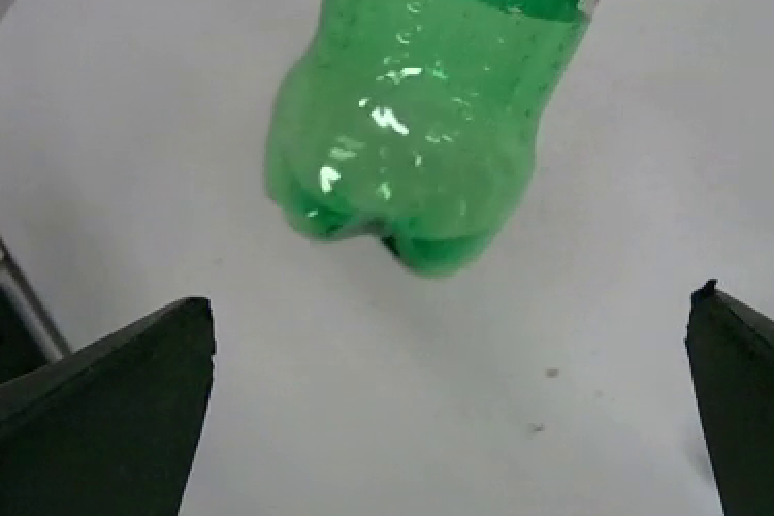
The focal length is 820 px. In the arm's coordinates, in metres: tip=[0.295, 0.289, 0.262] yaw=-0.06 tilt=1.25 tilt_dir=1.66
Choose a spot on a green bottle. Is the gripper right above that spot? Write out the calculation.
Green bottle: at (407, 112)
Where the gripper would land: (691, 415)
Error right in the image ≈ -0.009 m
Error up in the image ≈ 0.042 m
Image right, in the arm's axes = (cos(yaw), sin(yaw)) = (cos(-0.06), sin(-0.06)) = (0.998, -0.060)
Image up, in the arm's axes = (-sin(yaw), cos(yaw)) = (0.060, 0.998)
Move = error right × image right + error up × image up = -0.009 × (0.998, -0.060) + 0.042 × (0.060, 0.998) = (-0.006, 0.042) m
Goal = tip + move = (0.295, 0.289) + (-0.006, 0.042) = (0.289, 0.331) m
Length of the move = √((-0.006)² + 0.042²) = 0.042 m
Lined up (within 0.02 m)? 0.042 ≥ 0.02, so no
